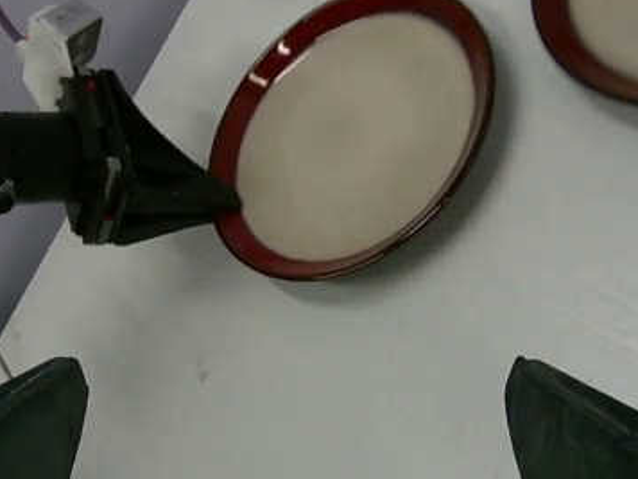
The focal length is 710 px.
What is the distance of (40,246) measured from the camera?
0.703 m

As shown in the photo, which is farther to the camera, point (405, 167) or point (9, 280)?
point (9, 280)

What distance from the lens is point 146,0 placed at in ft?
2.234

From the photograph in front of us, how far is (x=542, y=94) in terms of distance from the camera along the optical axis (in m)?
0.375

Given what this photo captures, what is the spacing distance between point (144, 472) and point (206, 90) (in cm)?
30.5

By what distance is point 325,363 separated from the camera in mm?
404

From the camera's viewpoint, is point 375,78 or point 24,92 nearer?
point 375,78

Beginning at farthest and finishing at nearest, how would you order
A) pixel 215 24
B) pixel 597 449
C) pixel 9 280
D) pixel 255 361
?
1. pixel 9 280
2. pixel 215 24
3. pixel 255 361
4. pixel 597 449

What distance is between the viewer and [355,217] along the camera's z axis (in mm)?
427

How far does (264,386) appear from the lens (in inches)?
16.82

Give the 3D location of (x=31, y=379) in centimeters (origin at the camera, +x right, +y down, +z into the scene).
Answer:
(-5.2, 2.5, 12.5)

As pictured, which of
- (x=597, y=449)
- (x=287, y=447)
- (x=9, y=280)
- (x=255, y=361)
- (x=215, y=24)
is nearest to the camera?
(x=597, y=449)

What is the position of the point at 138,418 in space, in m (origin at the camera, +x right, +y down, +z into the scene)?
(-0.128, 0.128, 0.493)

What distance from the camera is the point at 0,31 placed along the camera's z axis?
0.610 meters

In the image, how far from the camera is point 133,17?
679 millimetres

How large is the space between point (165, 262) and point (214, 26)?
21.6 centimetres

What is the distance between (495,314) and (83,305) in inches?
14.92

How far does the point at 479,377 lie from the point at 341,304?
0.329 feet

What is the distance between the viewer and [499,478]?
1.039ft

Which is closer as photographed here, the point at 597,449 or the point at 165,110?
the point at 597,449

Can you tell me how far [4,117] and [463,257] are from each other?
0.851 ft

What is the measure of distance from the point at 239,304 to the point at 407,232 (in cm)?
14.3

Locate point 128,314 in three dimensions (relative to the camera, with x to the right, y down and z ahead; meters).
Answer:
(-0.149, 0.059, 0.546)
